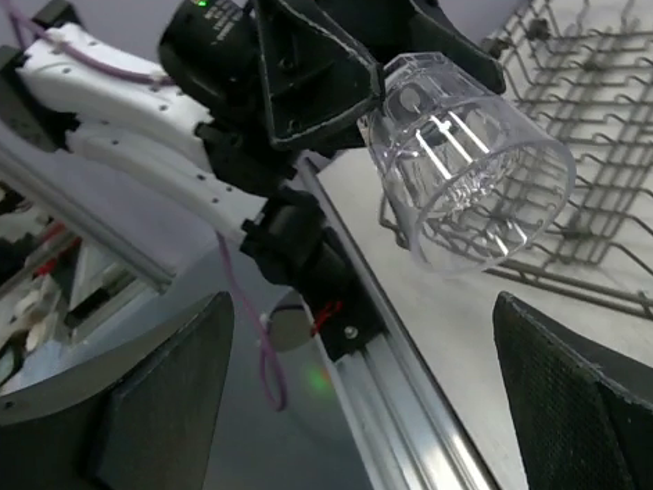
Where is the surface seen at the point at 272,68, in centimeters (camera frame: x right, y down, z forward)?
(-2.5, -8.3, 25.4)

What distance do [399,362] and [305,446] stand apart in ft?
0.400

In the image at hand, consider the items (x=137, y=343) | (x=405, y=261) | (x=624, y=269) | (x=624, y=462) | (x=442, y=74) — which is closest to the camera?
(x=624, y=462)

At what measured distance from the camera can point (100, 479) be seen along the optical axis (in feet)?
0.268

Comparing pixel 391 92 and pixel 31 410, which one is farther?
pixel 391 92

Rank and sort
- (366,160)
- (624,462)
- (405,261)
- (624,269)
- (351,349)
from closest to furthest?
(624,462) < (624,269) < (351,349) < (405,261) < (366,160)

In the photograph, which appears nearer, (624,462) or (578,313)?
(624,462)

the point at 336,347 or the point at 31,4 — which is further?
the point at 31,4

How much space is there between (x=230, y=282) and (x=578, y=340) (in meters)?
0.646

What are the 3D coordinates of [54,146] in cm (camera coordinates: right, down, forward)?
(-26.2, -9.5, 53.8)

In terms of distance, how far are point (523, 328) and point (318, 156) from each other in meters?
0.769

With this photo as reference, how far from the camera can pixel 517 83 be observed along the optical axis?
0.676m

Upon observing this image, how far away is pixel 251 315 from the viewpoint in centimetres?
70.3

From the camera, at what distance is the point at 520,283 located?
506 mm

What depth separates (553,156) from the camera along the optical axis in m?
0.171

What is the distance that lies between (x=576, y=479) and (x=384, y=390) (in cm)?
43.8

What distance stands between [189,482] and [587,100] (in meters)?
0.604

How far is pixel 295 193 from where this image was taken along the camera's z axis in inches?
22.55

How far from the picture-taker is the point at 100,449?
81 millimetres

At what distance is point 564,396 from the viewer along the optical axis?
3.84 inches

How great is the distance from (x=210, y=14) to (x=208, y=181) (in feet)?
0.800

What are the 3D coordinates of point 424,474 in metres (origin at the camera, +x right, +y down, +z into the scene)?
(0.081, 0.187, 0.448)

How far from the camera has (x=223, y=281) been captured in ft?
2.653
